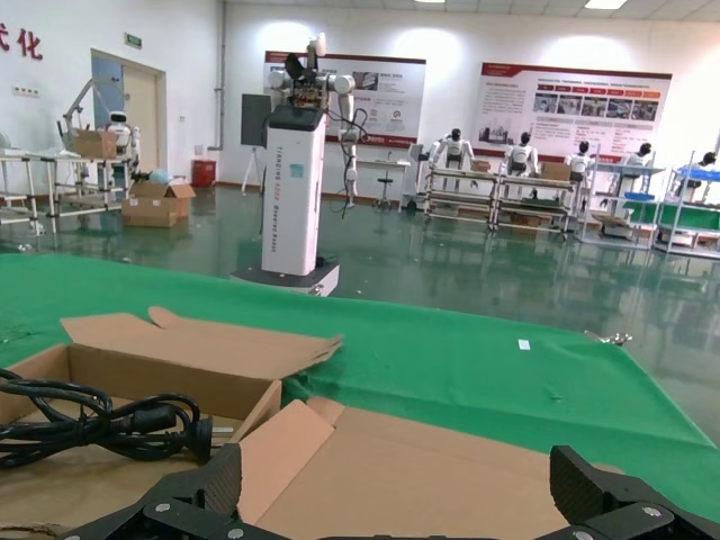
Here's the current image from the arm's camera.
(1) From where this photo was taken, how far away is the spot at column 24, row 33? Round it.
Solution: From the viewpoint of this photo, the spot at column 24, row 33 is 450 cm away.
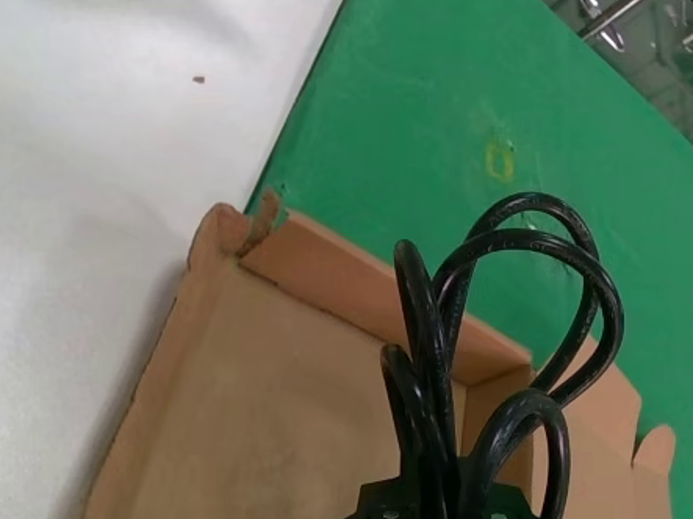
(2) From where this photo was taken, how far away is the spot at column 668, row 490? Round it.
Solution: From the viewpoint of this photo, the spot at column 668, row 490 is 48 cm away.
